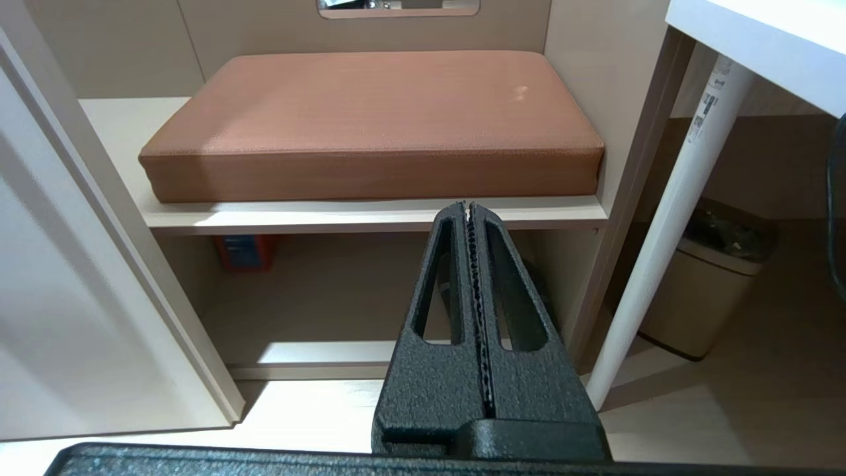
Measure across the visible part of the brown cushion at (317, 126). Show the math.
True size: about 67.3 cm
Edge pixels: (160, 129), (588, 122)
Size in the image = sqrt((588 - 160)^2 + (129 - 122)^2) = 428 px
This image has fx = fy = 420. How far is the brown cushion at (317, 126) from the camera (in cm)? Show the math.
Depth = focal length * true size / size in the image = 420 * 67.3 / 428 = 66.0 cm
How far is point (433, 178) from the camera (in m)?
0.635
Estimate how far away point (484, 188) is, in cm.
64.9
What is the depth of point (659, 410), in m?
0.836
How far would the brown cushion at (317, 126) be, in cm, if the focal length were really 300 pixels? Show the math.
Depth = focal length * true size / size in the image = 300 * 67.3 / 428 = 47.2 cm
